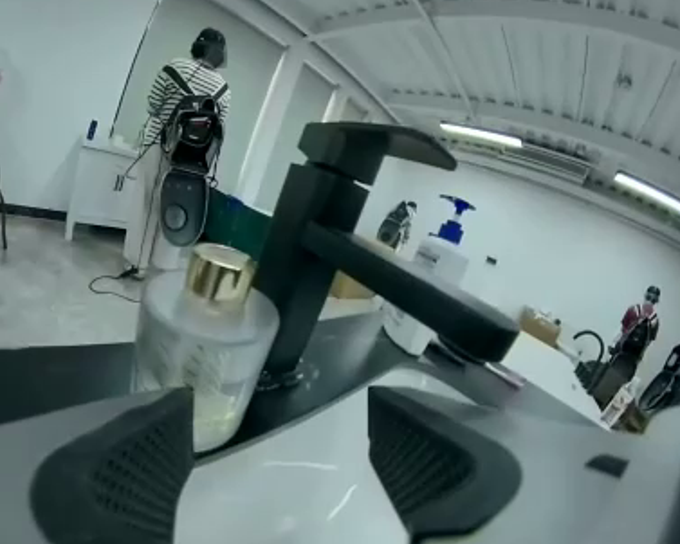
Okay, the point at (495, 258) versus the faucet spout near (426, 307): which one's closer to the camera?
the faucet spout near (426, 307)
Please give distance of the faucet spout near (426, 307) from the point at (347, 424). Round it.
approx. 0.14 m
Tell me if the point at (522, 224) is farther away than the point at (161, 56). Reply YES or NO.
YES
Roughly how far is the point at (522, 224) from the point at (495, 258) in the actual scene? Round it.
approx. 0.68 m
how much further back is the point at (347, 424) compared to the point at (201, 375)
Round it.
approx. 0.11 m
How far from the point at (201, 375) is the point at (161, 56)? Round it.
approx. 2.91 m
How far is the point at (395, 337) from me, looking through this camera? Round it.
approx. 0.35 m
